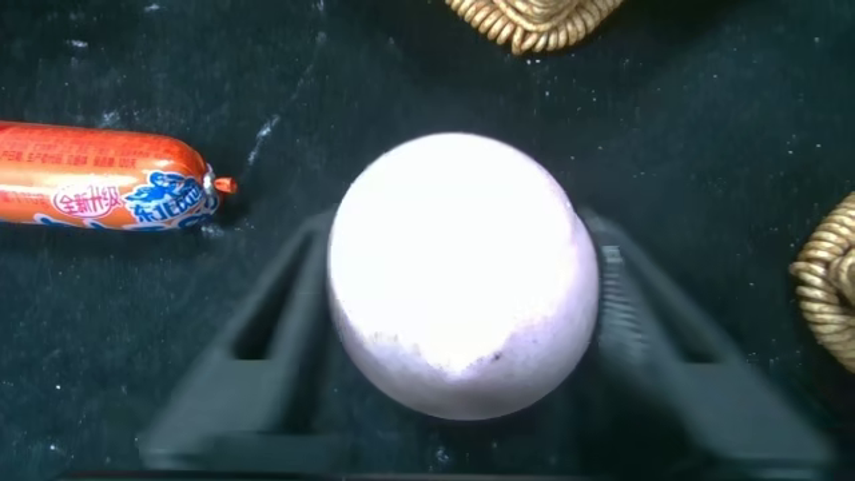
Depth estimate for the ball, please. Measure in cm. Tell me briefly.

Somewhere near 8.1 cm.

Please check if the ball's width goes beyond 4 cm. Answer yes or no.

Yes.

